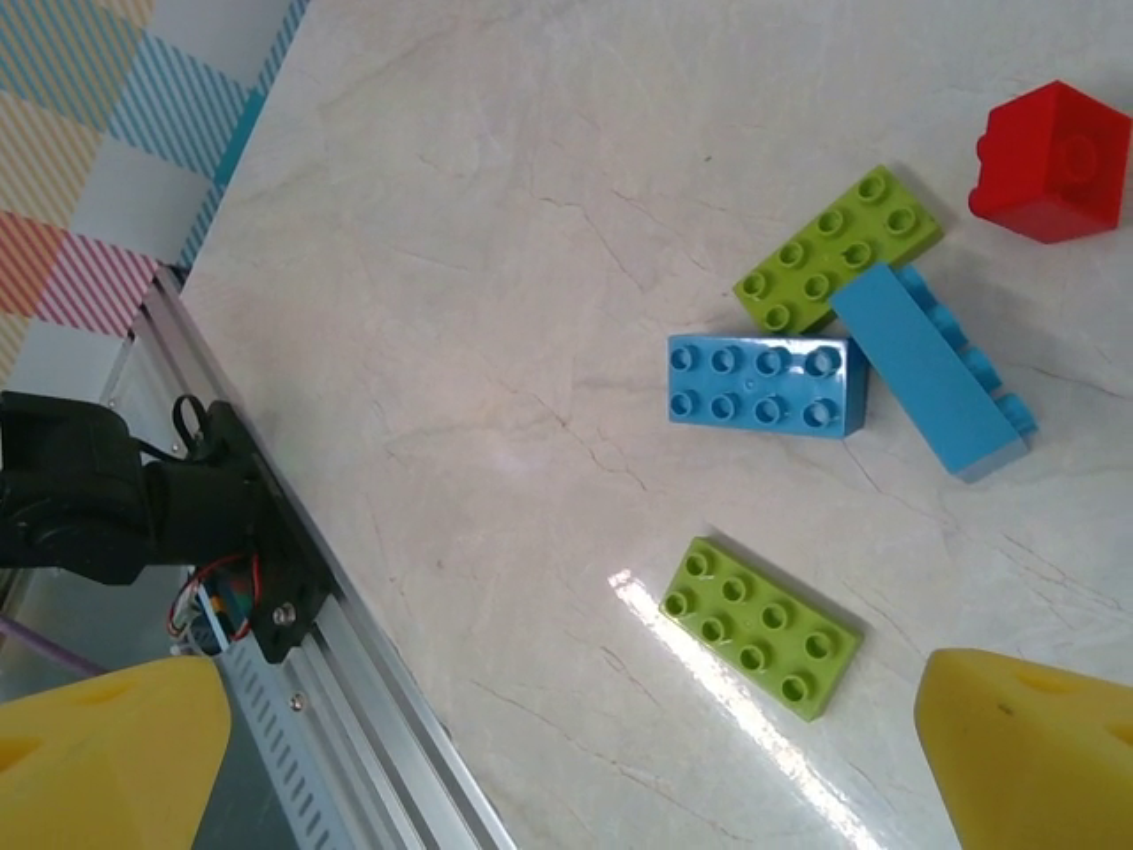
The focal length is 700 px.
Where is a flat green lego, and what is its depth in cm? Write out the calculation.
Pixel: (762, 625)
Opposite edges: (675, 574), (839, 678)
Size in pixels = √((839 − 675)² + (678 − 574)²) = 194 px
Actual size ≈ 6.4 cm
Depth = focal length × actual size ÷ size in pixels = 700 × 6.4 ÷ 194 = 23.1 cm
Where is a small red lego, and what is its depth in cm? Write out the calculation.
Pixel: (1050, 163)
Opposite edges: (1039, 242), (1064, 84)
Size in pixels = √((1064 − 1039)² + (242 − 84)²) = 160 px
Actual size ≈ 4.2 cm
Depth = focal length × actual size ÷ size in pixels = 700 × 4.2 ÷ 160 = 18.4 cm
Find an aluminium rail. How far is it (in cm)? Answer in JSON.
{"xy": [337, 691], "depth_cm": 37.9}
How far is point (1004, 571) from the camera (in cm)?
19.9
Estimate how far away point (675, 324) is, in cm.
28.1
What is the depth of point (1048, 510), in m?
0.195
